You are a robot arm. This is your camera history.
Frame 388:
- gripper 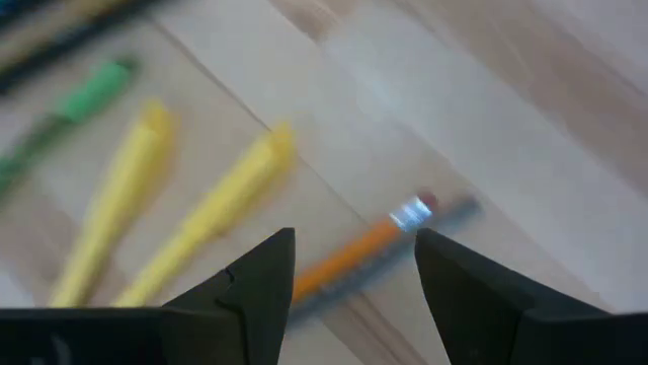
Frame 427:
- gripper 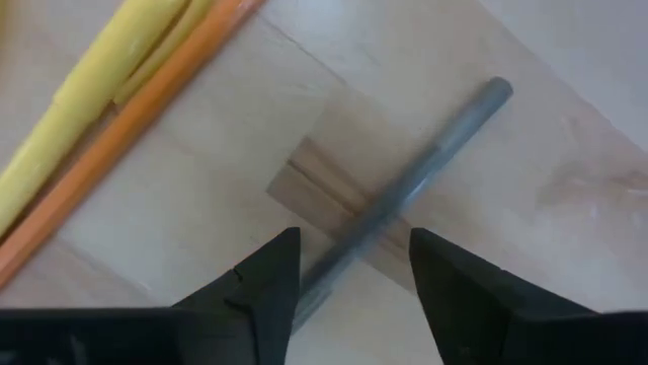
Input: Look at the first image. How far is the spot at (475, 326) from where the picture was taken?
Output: 0.072 m
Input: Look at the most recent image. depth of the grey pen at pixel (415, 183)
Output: 0.110 m
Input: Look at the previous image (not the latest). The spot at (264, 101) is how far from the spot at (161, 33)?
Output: 0.064 m
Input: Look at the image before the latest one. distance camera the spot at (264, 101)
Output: 0.153 m
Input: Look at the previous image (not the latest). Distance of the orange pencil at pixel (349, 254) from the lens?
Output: 0.143 m
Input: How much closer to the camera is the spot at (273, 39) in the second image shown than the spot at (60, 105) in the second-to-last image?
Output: 0.061 m
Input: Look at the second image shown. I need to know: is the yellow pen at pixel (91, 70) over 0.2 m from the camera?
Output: nope
